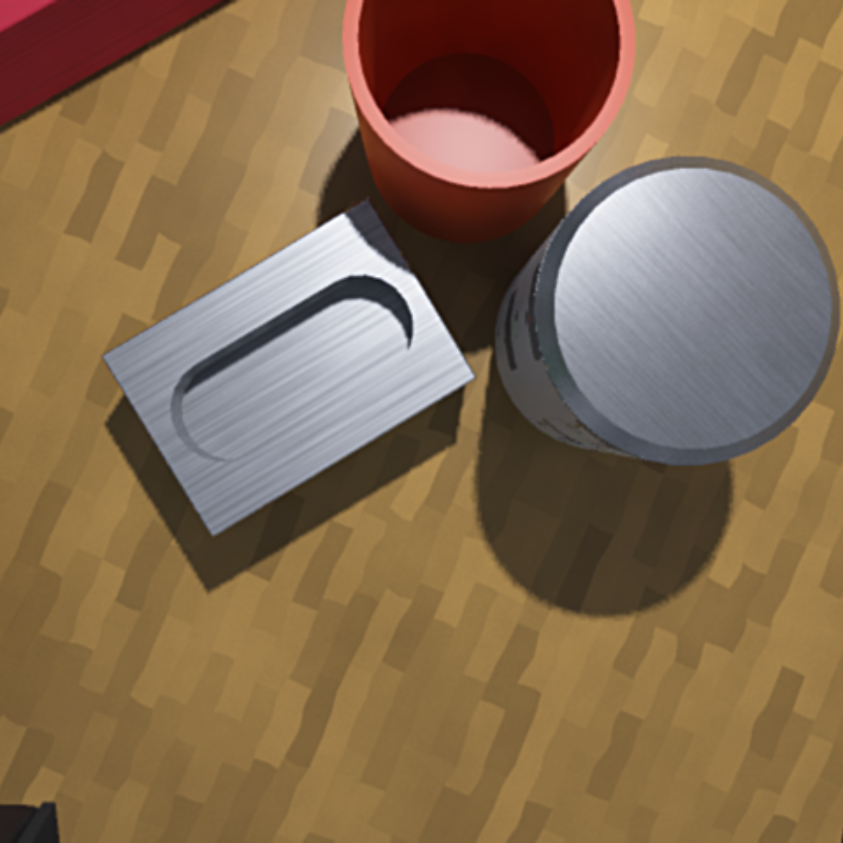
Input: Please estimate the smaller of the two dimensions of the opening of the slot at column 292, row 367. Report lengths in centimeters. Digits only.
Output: 3
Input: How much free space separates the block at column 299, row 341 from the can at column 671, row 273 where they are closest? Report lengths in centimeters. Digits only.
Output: 1
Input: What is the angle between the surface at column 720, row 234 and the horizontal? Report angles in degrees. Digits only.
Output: 0
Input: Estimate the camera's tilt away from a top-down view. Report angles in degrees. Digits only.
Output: 1
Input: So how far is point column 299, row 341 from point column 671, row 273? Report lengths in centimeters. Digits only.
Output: 12
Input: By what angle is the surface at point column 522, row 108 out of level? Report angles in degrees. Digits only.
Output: 0
